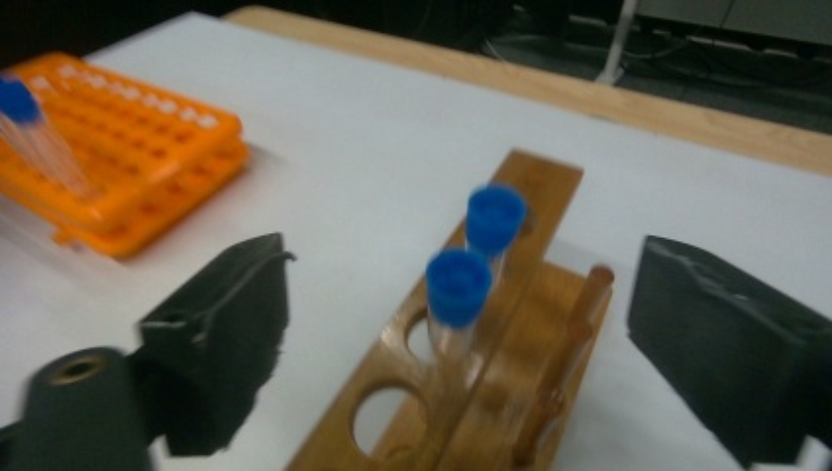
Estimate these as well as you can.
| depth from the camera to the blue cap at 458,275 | 0.106 meters |
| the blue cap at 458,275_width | 0.015 meters |
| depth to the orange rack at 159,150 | 0.287 meters |
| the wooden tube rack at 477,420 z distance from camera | 0.188 meters |
